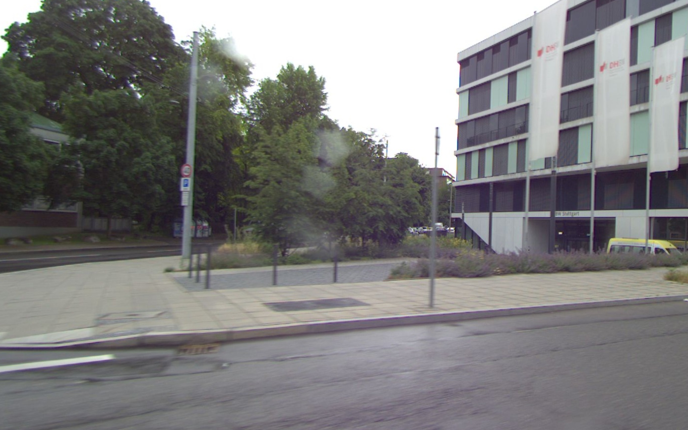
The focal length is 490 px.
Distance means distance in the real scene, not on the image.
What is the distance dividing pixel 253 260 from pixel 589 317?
12610mm

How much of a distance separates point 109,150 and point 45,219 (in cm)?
954

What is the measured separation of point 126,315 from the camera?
8.39 m

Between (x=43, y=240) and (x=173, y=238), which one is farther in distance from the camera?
(x=173, y=238)

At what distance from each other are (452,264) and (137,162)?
27198 millimetres

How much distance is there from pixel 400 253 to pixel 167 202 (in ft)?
87.8

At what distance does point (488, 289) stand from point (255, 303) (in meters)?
5.24

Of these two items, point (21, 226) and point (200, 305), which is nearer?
point (200, 305)

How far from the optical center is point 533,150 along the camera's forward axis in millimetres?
14554

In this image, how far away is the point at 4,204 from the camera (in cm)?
2885

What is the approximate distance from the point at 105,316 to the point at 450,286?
711 cm

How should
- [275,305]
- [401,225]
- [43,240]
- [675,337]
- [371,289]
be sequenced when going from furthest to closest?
[43,240] → [401,225] → [371,289] → [275,305] → [675,337]

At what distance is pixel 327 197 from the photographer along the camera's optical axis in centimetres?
2087

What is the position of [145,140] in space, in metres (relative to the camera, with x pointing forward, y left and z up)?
(35.32, 13.52, 4.95)

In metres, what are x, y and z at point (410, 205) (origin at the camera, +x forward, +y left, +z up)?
(26.40, -3.69, 0.51)

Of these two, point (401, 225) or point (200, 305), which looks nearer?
point (200, 305)

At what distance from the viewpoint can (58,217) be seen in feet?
127

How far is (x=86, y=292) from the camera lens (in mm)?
11483

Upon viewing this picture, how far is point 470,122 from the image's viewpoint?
54680 mm

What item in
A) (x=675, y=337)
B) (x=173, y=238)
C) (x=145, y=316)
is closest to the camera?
(x=675, y=337)

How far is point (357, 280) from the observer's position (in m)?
13.1

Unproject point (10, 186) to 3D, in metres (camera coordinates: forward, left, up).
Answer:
(27.63, 17.36, 1.41)

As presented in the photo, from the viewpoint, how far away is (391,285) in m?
11.6
